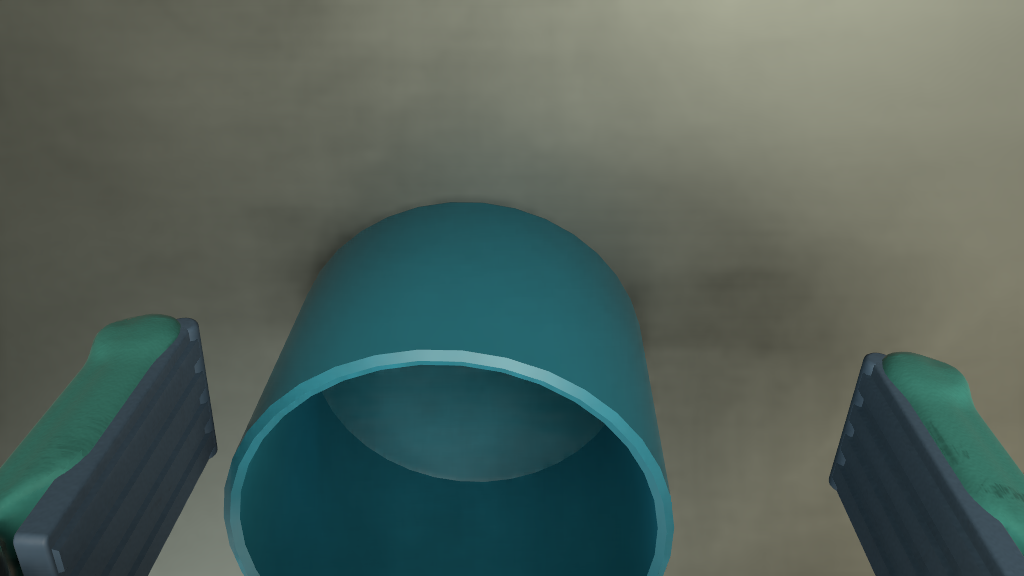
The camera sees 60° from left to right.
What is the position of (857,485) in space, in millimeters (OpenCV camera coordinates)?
(51, 29, 130)

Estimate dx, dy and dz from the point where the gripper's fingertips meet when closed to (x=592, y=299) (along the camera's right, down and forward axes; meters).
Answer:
(0.011, -0.015, 0.010)

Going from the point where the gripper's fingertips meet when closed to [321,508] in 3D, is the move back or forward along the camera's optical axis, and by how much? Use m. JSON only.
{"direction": "forward", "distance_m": 0.029}

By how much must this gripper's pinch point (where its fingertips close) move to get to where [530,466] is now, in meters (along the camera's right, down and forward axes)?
(0.002, 0.021, 0.054)

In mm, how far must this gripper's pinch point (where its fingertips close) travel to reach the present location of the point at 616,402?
16

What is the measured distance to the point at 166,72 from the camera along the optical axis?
15.1cm

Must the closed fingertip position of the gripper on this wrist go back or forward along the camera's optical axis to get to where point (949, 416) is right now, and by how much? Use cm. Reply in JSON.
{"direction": "back", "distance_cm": 2.1}

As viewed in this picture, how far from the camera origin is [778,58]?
0.147 m

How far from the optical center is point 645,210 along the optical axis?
162 mm

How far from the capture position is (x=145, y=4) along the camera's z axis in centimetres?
14.6

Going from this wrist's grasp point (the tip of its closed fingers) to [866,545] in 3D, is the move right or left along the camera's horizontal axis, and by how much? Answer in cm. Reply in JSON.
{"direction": "right", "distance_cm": 4.7}

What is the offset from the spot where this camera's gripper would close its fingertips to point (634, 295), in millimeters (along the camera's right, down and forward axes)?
(21, -15, 35)

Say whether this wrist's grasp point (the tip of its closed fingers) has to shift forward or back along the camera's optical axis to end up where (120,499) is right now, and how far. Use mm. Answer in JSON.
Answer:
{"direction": "back", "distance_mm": 29}

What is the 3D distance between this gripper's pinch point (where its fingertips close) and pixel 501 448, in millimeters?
55

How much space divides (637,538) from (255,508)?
62 millimetres

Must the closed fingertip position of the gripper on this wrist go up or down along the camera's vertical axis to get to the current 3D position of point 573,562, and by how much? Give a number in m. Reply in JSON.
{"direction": "down", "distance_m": 0.033}

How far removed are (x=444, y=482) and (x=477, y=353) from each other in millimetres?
80

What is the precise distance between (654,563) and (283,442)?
0.221 ft

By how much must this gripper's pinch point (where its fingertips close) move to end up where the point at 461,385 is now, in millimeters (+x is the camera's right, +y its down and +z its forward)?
(-13, 3, 44)

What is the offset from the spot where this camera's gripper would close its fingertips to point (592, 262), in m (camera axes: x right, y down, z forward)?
(0.012, -0.021, 0.023)
